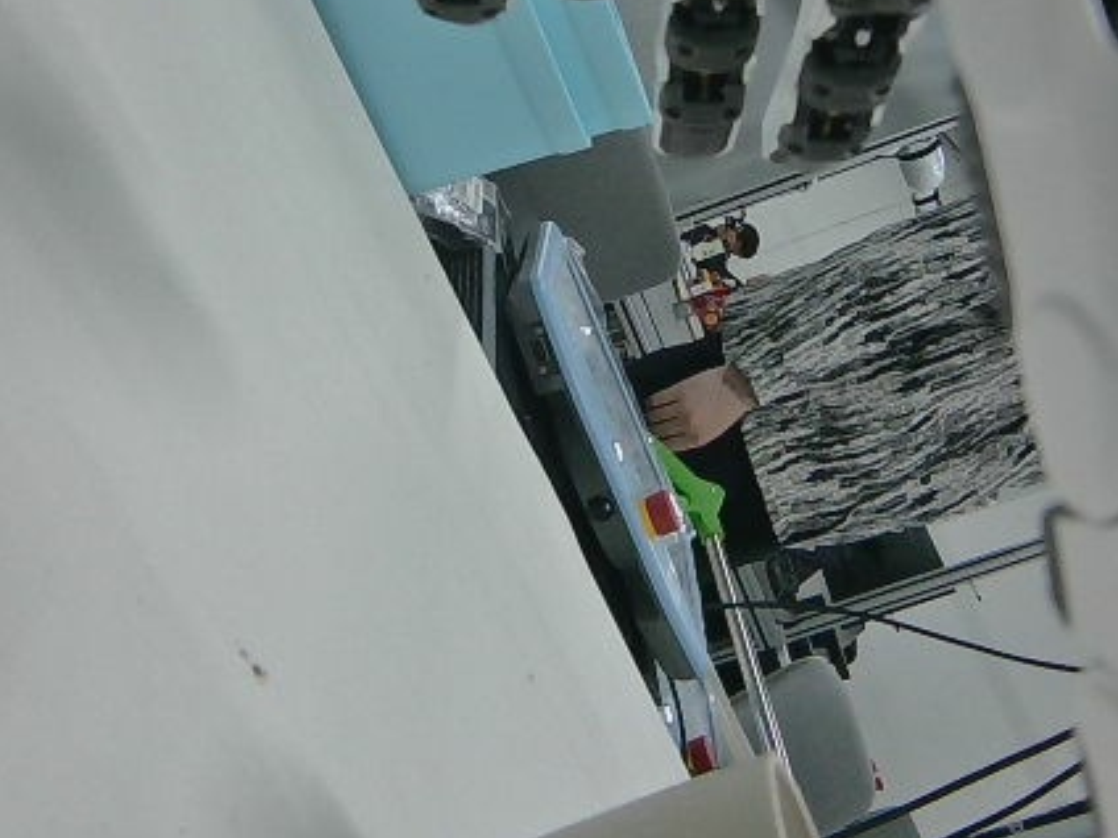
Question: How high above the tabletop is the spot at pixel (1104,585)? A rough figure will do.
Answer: It's 153 mm up.

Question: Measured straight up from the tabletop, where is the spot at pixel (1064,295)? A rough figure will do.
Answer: It's 156 mm up.

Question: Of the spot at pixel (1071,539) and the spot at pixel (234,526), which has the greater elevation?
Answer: The spot at pixel (1071,539) is higher.

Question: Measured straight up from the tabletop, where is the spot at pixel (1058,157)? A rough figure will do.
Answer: Its height is 157 mm.

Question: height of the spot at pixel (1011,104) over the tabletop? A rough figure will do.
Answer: It's 156 mm up.

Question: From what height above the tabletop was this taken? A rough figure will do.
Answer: The camera is at 136 mm.

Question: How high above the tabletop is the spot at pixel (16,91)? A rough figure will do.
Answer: It's 0 mm up.

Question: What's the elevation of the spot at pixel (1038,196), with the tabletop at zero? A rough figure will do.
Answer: It's 156 mm up.

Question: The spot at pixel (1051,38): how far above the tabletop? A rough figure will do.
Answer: Its height is 159 mm.

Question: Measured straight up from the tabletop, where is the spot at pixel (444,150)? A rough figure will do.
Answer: Its height is 24 mm.

